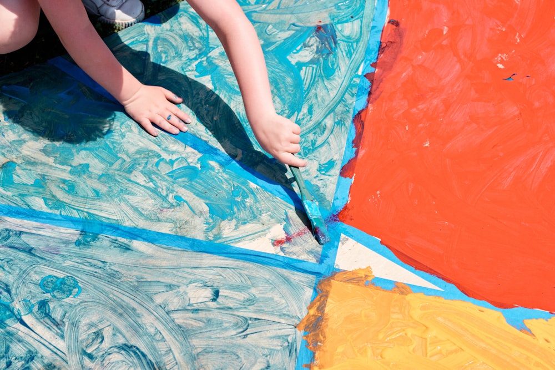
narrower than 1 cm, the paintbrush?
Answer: No
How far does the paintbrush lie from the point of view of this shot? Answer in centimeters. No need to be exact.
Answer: 119
